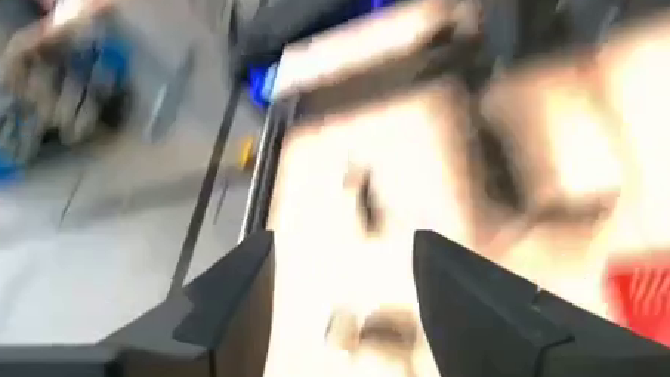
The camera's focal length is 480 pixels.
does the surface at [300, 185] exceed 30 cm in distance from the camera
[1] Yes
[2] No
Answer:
[1] Yes
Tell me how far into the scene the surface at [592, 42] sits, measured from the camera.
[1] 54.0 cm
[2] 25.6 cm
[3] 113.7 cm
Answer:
[1] 54.0 cm
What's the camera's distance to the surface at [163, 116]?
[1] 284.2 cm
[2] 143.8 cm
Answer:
[1] 284.2 cm
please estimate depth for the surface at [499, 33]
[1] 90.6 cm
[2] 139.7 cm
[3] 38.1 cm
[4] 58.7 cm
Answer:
[4] 58.7 cm
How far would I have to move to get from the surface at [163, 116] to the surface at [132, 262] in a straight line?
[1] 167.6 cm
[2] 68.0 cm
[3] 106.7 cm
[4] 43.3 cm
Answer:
[3] 106.7 cm
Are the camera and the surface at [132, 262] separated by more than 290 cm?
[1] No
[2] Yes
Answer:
[1] No
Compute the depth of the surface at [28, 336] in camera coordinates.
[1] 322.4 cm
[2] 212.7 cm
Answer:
[2] 212.7 cm
